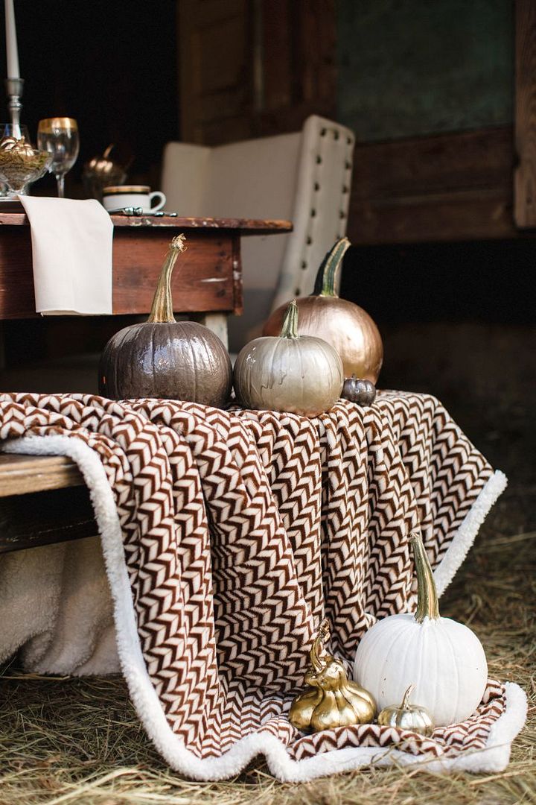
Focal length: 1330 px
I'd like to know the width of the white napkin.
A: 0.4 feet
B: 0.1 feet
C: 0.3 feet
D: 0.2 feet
A
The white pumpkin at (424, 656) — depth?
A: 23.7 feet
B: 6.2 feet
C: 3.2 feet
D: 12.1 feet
B
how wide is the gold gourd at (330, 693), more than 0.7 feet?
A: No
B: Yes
A
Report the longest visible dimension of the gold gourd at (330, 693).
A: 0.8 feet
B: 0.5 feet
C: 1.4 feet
B
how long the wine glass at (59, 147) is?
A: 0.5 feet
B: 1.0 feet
A
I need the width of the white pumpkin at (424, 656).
0.6 feet.
